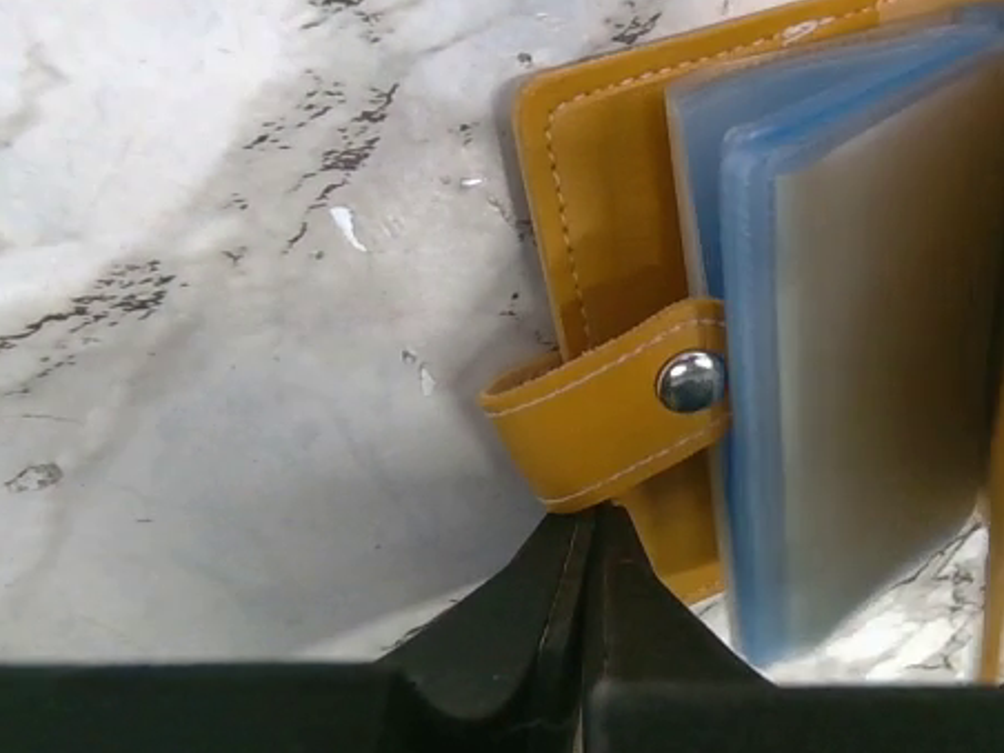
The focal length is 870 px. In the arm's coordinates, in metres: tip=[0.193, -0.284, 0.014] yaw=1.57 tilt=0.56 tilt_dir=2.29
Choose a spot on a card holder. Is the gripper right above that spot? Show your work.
Card holder: at (589, 434)
Where the gripper would land: (578, 516)
Error right in the picture: about -0.006 m
Error up in the picture: about 0.029 m
Picture right, in the arm's axes = (cos(yaw), sin(yaw)) = (cos(1.57), sin(1.57)) = (0.001, 1.000)
Picture up, in the arm's axes = (-sin(yaw), cos(yaw)) = (-1.000, 0.001)
Move = error right * picture right + error up * picture up = -0.006 * (0.001, 1.000) + 0.029 * (-1.000, 0.001) = (-0.029, -0.006) m
New position = tip + move = (0.193, -0.284) + (-0.029, -0.006) = (0.164, -0.290) m
Length of the move = sqrt((-0.029)^2 + (-0.006)^2) = 0.030 m
Lined up (within 0.02 m)? 0.030 >= 0.02, so no
